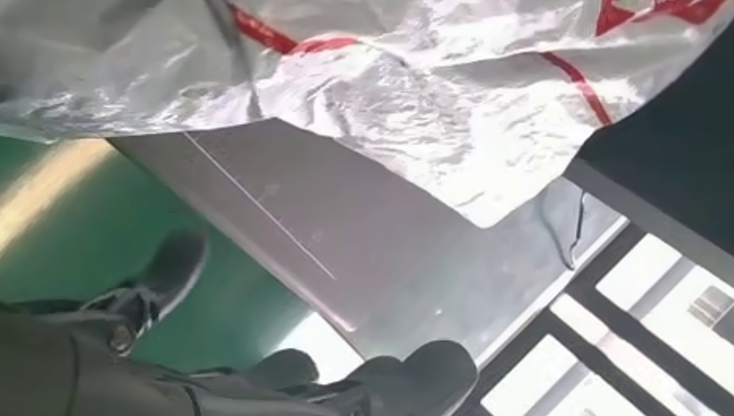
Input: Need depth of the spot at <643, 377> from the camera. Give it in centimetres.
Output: 271.0 cm
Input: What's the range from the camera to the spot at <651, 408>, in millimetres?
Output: 2641 mm
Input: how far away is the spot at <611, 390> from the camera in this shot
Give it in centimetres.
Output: 271.3 cm
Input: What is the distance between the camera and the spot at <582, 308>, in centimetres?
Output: 286.9 cm
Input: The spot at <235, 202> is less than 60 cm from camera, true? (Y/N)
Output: Y
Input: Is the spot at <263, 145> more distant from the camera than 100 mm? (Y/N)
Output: Y
